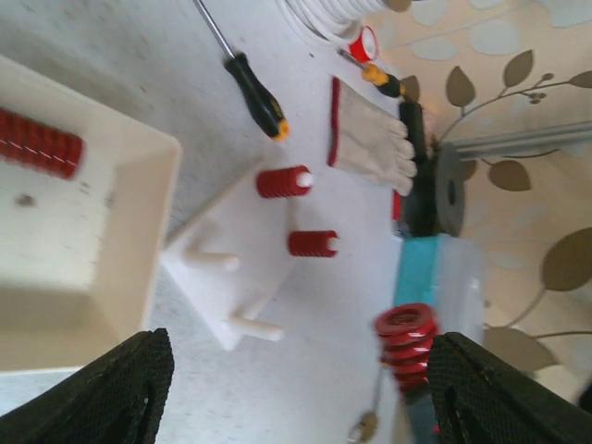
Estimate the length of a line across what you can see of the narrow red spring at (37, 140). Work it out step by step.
True size ≈ 2.7 cm
Edges: (29, 167), (43, 124)
Apparent size = √((43 - 29)² + (167 - 124)²) = 45 px
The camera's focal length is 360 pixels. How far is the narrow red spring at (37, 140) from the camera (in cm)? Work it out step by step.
Depth = focal length × true size / apparent size = 360 × 2.7 / 45 = 21.6 cm
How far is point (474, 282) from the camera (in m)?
0.636
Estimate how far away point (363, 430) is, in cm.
56.4
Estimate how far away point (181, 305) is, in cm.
32.0
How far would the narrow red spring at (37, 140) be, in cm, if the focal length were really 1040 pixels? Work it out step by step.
Depth = focal length × true size / apparent size = 1040 × 2.7 / 45 = 62.4 cm
